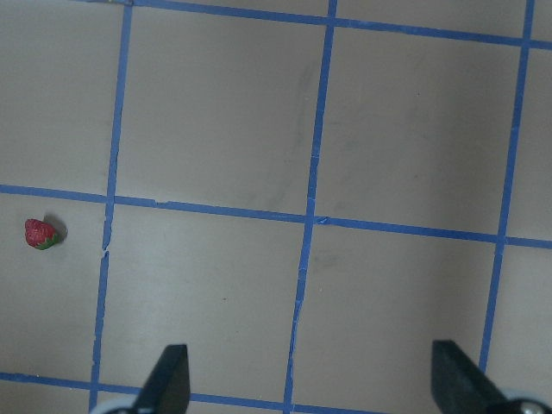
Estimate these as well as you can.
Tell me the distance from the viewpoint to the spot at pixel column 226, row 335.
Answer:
Approximately 495 millimetres
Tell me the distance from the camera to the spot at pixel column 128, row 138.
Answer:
Approximately 481 millimetres
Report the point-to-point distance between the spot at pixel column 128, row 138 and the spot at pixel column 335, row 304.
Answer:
Approximately 322 millimetres
